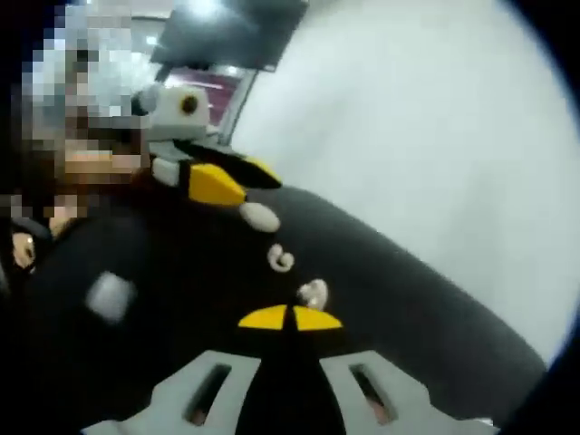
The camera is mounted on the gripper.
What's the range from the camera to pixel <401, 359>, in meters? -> approx. 0.109 m
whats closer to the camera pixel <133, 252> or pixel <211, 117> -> pixel <133, 252>
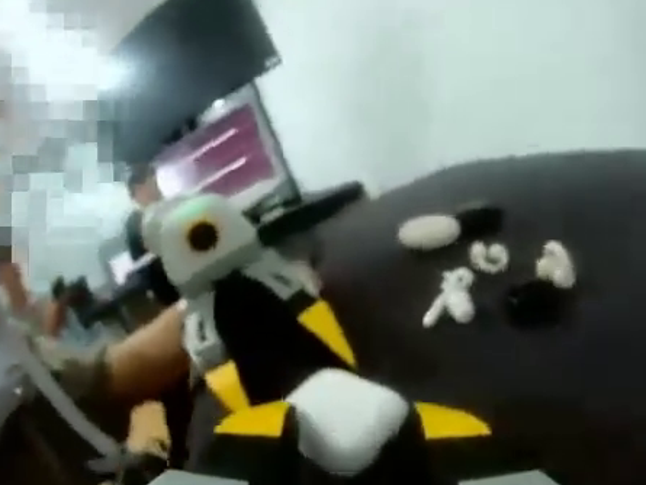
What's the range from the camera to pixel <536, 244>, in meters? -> approx. 0.200 m
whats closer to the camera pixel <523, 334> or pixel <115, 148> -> pixel <523, 334>
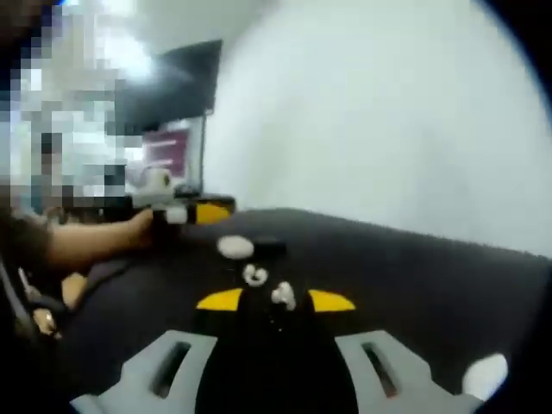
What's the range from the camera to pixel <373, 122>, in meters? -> approx. 0.484 m
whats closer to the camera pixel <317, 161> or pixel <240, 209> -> pixel <317, 161>
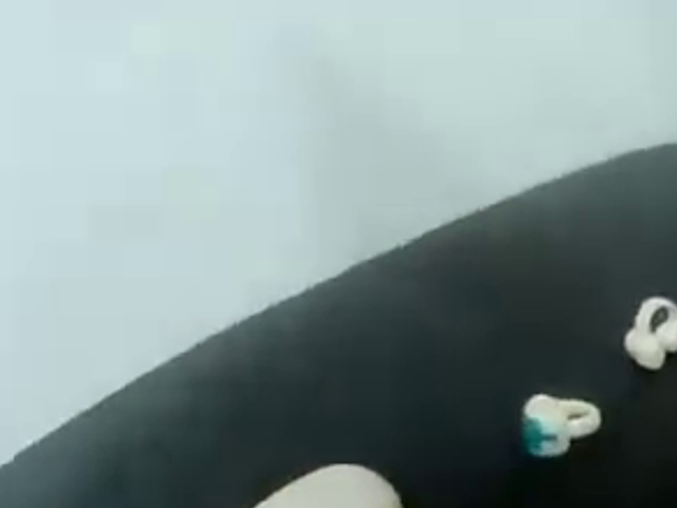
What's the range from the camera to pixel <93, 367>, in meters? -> approx. 0.538 m
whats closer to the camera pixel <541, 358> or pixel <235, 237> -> pixel <541, 358>
